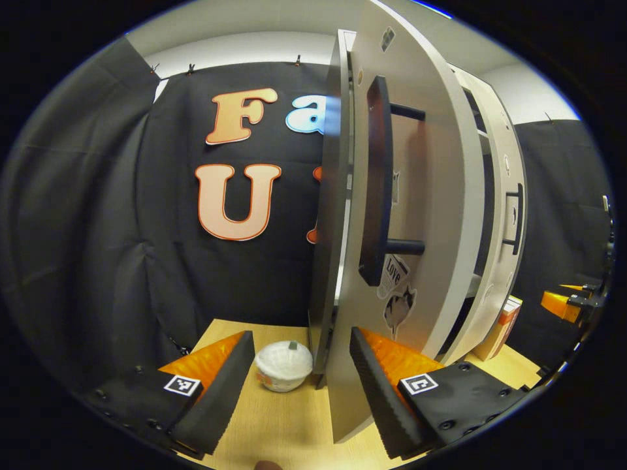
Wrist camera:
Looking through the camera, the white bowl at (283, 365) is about 358 millimetres away.
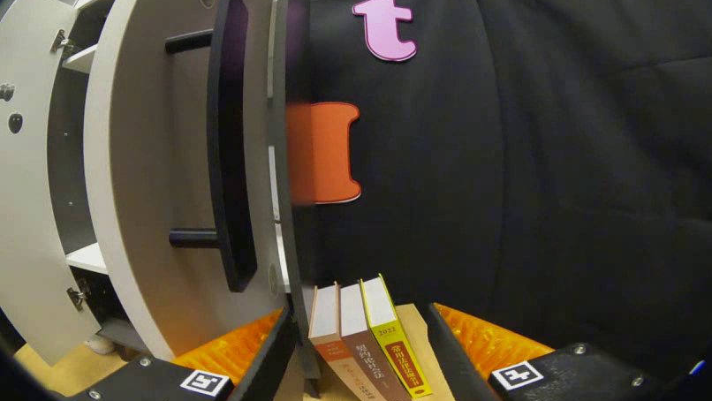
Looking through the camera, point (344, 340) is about 338 millimetres away.
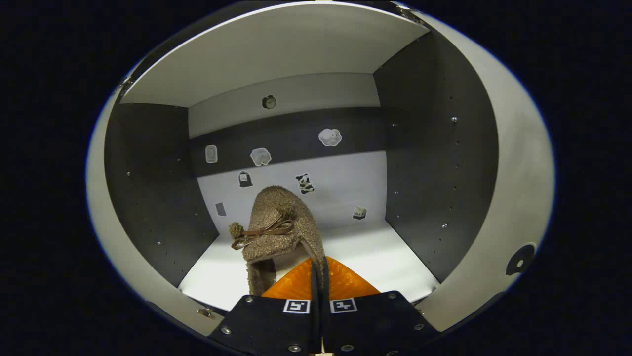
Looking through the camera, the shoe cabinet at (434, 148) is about 174 millimetres away.
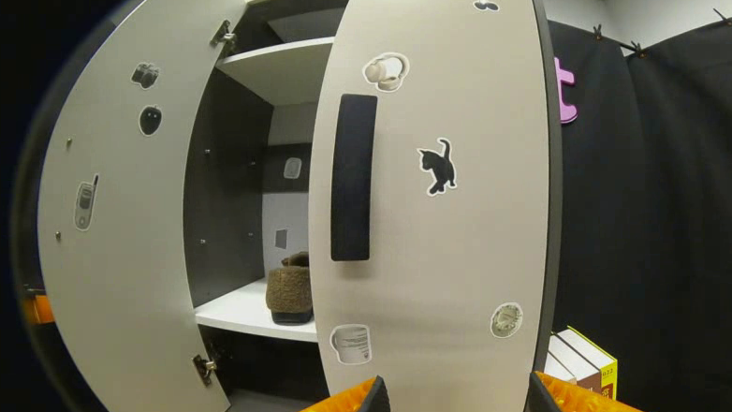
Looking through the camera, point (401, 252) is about 282 millimetres away.
